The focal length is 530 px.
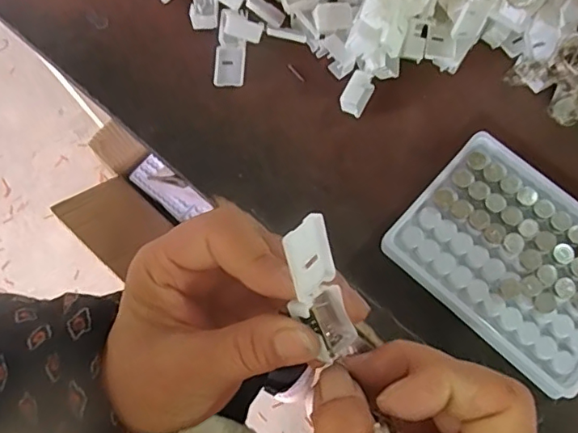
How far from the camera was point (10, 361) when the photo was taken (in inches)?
9.35

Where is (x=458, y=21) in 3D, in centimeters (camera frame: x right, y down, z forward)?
(10.8, -12.5, 33.6)

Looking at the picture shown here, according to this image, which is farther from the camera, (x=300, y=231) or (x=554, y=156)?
(x=554, y=156)

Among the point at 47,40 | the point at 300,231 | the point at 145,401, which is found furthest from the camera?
the point at 47,40

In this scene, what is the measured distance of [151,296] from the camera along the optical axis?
214 mm

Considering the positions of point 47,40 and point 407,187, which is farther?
point 47,40

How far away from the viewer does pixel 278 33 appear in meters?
0.352

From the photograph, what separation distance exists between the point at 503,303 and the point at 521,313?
11mm

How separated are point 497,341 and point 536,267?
0.047 metres

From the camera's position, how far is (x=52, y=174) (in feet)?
3.614

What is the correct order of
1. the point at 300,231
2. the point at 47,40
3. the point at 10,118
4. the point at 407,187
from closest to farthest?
the point at 300,231 → the point at 407,187 → the point at 47,40 → the point at 10,118

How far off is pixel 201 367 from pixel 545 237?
213 millimetres

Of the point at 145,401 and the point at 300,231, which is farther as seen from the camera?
the point at 145,401

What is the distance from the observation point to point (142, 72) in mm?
363

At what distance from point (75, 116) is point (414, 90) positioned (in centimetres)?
97.7

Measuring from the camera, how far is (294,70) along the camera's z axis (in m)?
0.360

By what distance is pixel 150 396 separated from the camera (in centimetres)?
20.7

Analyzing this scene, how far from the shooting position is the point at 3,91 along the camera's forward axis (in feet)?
3.908

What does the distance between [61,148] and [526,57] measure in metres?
1.011

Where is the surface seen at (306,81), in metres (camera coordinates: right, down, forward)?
(0.012, -0.092, 0.358)

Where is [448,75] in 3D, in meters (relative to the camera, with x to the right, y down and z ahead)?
(0.108, -0.096, 0.358)

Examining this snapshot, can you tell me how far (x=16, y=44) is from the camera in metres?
1.212

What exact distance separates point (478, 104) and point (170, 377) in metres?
0.265
